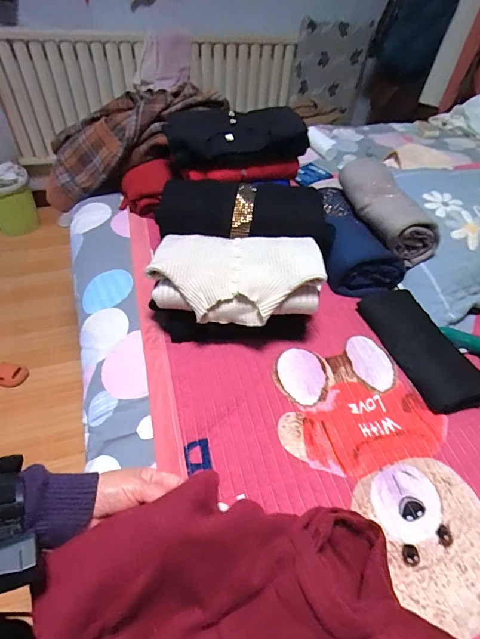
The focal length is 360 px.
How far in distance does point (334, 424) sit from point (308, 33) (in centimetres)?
187.6

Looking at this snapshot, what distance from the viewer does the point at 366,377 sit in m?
0.556

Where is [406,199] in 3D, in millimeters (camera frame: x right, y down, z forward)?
(314, -227, 683)

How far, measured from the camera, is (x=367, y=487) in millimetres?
455

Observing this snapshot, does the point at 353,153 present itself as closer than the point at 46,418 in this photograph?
Yes

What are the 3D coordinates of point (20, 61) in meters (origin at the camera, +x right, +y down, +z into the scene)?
(-0.745, -0.874, 1.228)

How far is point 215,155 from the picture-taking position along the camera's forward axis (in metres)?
0.724

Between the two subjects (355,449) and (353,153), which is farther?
(353,153)

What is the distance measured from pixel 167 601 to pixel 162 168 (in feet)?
2.531

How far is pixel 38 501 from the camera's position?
0.322 metres

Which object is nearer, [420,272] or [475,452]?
[475,452]

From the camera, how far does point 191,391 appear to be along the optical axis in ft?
1.719

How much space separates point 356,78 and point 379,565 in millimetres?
2196

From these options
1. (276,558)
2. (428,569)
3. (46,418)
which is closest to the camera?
(276,558)

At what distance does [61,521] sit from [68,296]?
142.9 centimetres

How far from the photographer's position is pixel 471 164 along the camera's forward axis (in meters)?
1.031

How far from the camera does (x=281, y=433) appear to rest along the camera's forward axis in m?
0.493

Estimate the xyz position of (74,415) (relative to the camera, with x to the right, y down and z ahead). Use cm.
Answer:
(-56.8, 33.1, 124.4)

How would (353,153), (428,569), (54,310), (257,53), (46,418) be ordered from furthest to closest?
1. (257,53)
2. (54,310)
3. (46,418)
4. (353,153)
5. (428,569)

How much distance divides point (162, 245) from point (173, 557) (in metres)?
0.438

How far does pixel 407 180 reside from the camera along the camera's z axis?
0.825 metres

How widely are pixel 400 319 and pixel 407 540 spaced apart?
0.329 meters

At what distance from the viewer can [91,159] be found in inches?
31.04
